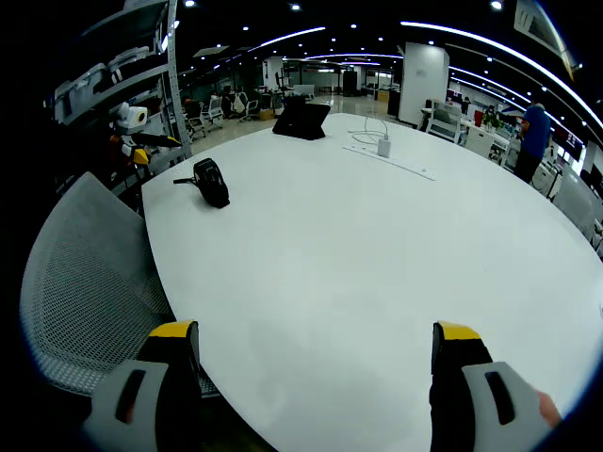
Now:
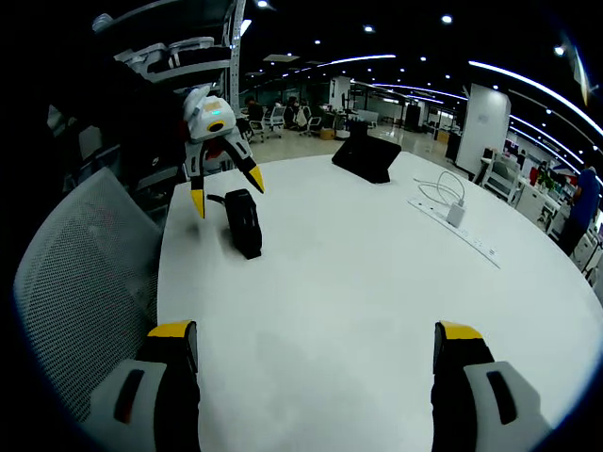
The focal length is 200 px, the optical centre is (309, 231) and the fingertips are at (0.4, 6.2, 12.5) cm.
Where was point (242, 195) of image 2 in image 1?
[207, 162]
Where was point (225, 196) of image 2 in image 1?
[193, 169]
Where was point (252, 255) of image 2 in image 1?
[222, 204]
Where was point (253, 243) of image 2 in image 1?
[222, 196]
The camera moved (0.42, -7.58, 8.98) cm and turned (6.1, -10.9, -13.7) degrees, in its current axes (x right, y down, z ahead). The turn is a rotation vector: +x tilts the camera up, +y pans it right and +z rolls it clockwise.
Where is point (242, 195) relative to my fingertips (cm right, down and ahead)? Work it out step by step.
Same point in image 1: (207, 162)
Lens distortion: too large to triangulate
Depth ≈ 29.0 cm
Right of the camera ≈ -10.1 cm
Down from the camera ≈ -5.4 cm
Offset = (right, down, depth) - fingertips = (-10.1, -5.4, 29.0) - (0.4, 6.2, 12.5) = (-10.5, -11.6, 16.5) cm
Between the fingers? no
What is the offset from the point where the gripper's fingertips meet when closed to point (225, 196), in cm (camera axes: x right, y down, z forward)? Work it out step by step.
Same point in image 1: (193, 169)
Lens distortion: too large to triangulate
Depth ≈ 30.1 cm
Right of the camera ≈ -13.5 cm
Down from the camera ≈ -5.6 cm
Offset = (right, down, depth) - fingertips = (-13.5, -5.6, 30.1) - (0.4, 6.2, 12.5) = (-13.9, -11.8, 17.6) cm
Between the fingers? no
